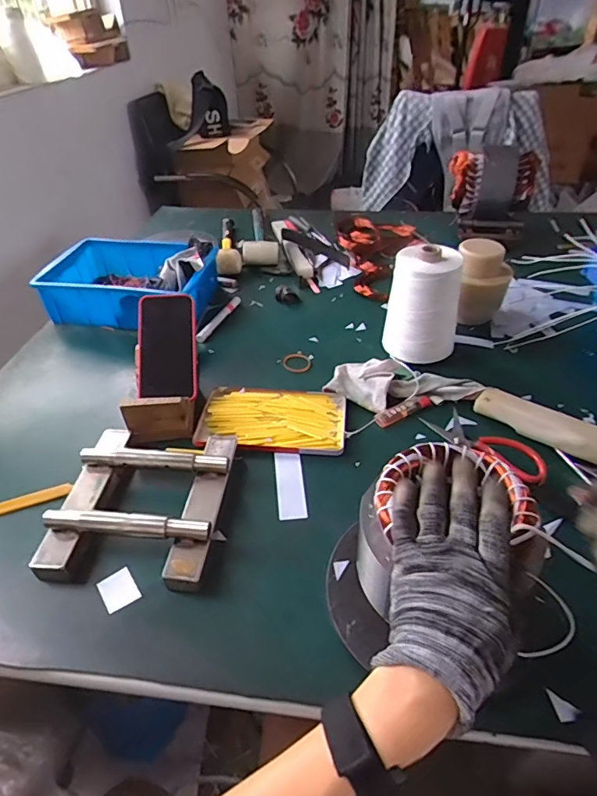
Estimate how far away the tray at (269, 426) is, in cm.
68.1
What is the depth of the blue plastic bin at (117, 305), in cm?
91.9
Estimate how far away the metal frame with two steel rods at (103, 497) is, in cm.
55.6
